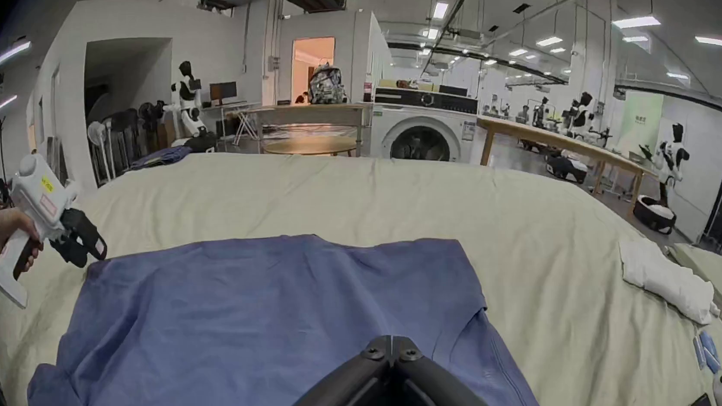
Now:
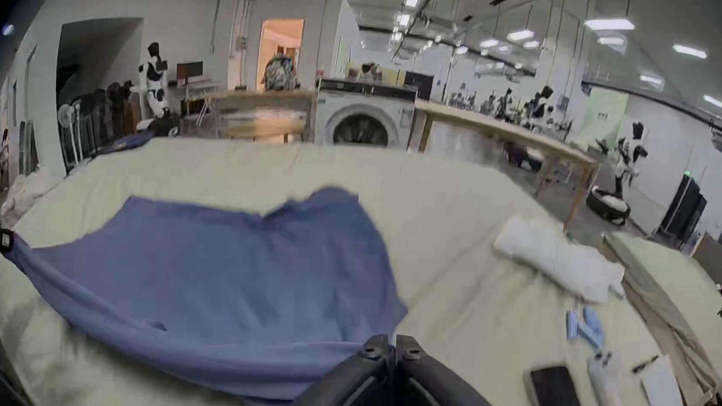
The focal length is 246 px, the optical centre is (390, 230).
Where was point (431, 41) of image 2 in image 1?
[459, 54]
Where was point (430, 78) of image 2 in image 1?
[464, 91]
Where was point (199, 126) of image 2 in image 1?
[236, 146]
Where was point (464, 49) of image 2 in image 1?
[492, 60]
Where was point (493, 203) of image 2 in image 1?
[597, 223]
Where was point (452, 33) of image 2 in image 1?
[479, 44]
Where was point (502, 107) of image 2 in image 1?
[539, 117]
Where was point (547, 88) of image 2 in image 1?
[585, 94]
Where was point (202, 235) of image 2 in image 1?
[279, 286]
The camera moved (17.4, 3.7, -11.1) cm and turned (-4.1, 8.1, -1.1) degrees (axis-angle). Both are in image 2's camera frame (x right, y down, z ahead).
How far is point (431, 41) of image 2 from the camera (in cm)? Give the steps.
In image 1: (459, 54)
Lens distortion: too large to triangulate
Depth ~ 613.7 cm
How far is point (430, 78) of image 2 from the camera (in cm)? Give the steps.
In image 1: (464, 91)
Lens distortion: too large to triangulate
Depth ~ 674.9 cm
